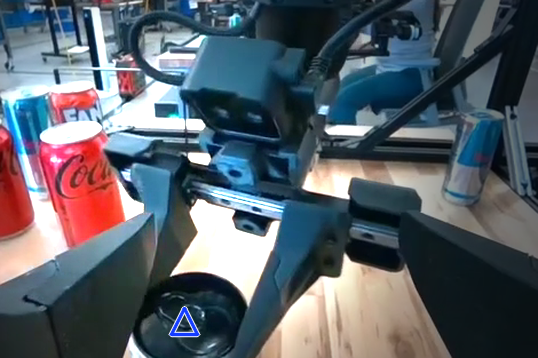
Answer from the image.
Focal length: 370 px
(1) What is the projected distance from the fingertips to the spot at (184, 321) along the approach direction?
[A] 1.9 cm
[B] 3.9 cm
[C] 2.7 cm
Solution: [B]
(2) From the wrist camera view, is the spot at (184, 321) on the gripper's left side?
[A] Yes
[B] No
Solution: [A]
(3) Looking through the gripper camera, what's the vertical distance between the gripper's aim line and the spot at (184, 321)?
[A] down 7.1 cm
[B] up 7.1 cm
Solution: [A]
